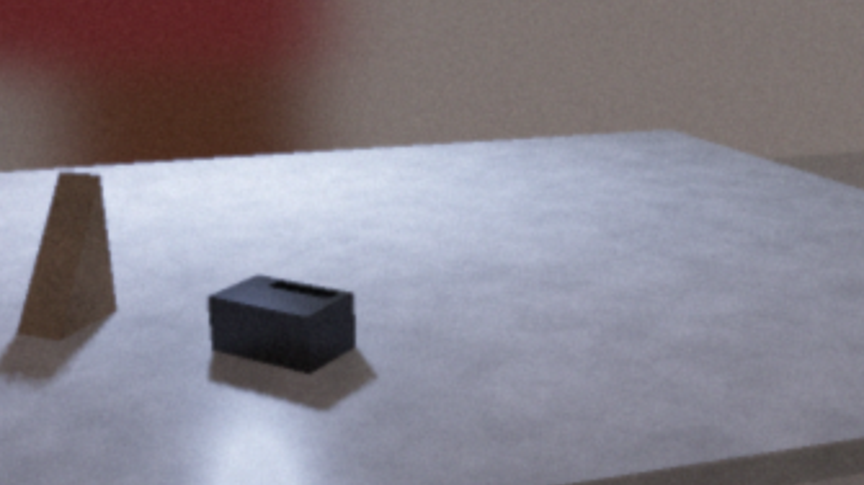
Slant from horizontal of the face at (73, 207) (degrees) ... 59 degrees
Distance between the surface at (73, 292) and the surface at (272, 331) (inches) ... 8.5 in
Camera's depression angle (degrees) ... 16 degrees
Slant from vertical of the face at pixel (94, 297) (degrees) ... 0 degrees
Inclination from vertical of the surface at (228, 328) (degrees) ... 0 degrees
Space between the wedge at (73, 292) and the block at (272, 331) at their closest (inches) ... 5.7 in
